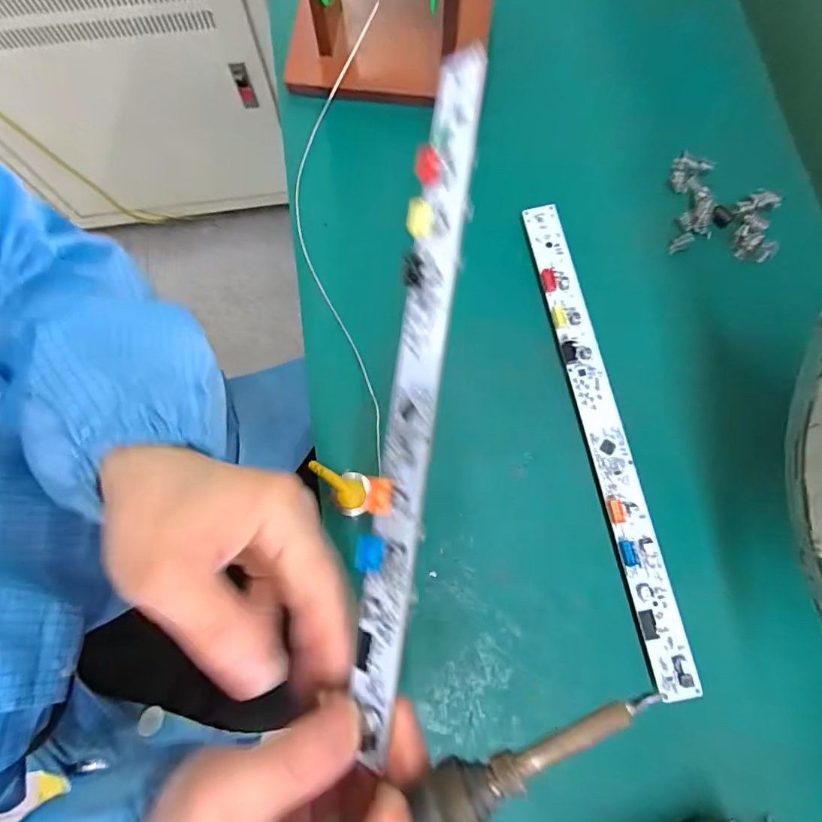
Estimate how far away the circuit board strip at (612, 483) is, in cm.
27.4
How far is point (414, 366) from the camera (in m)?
0.188
